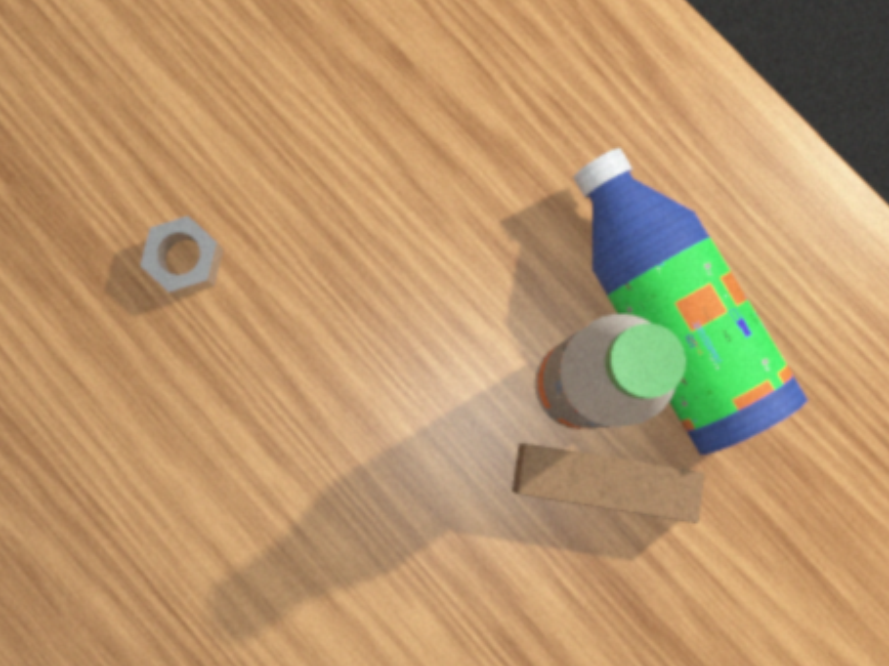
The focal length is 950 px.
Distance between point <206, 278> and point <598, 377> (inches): 9.3
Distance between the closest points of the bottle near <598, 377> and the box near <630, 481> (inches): 0.5
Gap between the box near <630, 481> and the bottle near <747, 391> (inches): 0.3
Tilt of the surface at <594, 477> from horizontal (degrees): 0
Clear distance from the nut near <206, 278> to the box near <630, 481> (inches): 7.8
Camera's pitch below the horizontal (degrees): 83
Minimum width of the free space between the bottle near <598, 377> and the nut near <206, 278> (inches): 7.6
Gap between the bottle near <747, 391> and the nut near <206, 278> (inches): 8.0
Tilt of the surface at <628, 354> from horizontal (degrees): 0
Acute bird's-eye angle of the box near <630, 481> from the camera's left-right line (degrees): 9
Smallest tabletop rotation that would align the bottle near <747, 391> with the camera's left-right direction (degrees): 61
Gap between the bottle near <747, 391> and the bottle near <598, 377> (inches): 0.3
